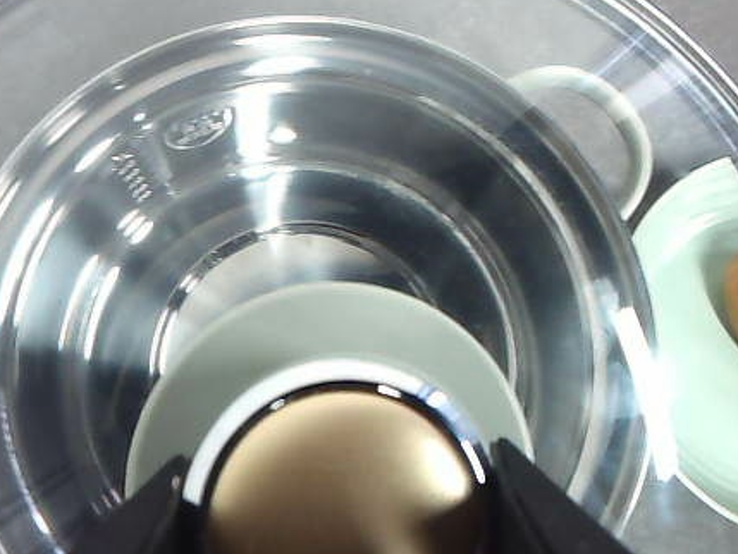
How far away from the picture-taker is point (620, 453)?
27.4 centimetres

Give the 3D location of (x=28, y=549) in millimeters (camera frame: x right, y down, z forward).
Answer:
(-108, 87, 248)

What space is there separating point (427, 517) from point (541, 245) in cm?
19.6

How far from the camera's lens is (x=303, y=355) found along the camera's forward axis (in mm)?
130

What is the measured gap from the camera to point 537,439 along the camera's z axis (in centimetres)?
30.1

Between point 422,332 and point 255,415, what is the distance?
4.2 centimetres

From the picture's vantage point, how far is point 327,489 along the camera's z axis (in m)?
0.108

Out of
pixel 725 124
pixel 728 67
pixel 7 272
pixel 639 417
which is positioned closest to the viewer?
pixel 725 124

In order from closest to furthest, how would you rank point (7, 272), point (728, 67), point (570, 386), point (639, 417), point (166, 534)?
point (166, 534), point (7, 272), point (639, 417), point (570, 386), point (728, 67)

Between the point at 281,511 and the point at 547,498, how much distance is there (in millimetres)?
36

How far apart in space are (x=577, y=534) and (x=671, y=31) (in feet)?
0.386

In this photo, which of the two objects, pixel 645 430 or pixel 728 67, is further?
pixel 728 67

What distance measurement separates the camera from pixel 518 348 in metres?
0.310

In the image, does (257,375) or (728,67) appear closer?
(257,375)

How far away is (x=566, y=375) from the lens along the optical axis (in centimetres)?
29.8

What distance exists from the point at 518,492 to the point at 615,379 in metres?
0.189

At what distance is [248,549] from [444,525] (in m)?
0.027

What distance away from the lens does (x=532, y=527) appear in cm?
9.6

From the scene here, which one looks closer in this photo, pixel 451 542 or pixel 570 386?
pixel 451 542

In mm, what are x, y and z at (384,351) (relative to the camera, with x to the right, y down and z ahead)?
(3, 13, 134)

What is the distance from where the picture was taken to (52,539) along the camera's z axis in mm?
257

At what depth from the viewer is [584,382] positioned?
11.53 inches

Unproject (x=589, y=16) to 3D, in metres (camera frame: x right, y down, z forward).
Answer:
(0.048, -0.057, 0.173)
